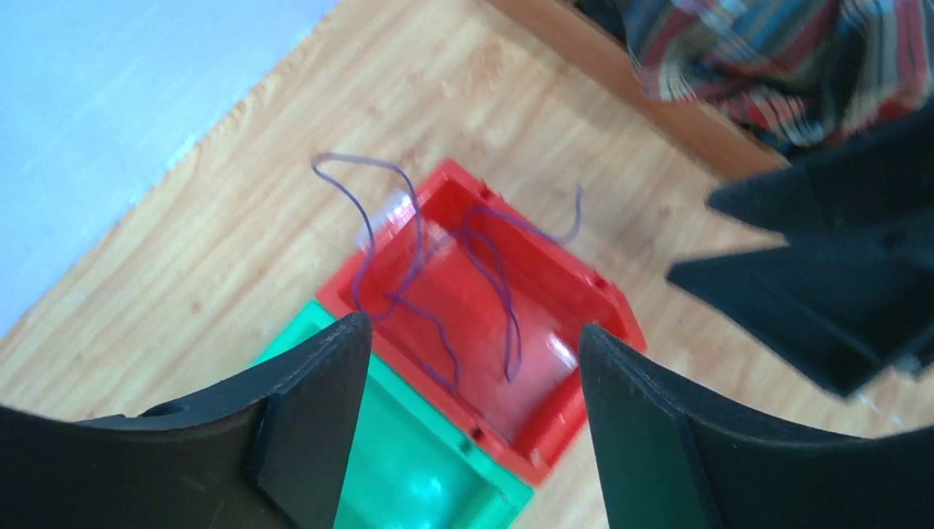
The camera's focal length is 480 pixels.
Input: For alignment with the green plastic bin located at 423,482, is a rightward move of the end effector required? Reply YES or NO.
Output: NO
Input: For alignment with the red plastic bin located at 523,418, what lateral step should the arm take?
Output: 0.034 m to the right
Input: Along the gripper's forward direction, how far do the fingertips have left to the red plastic bin located at 523,418?
Output: 0.056 m
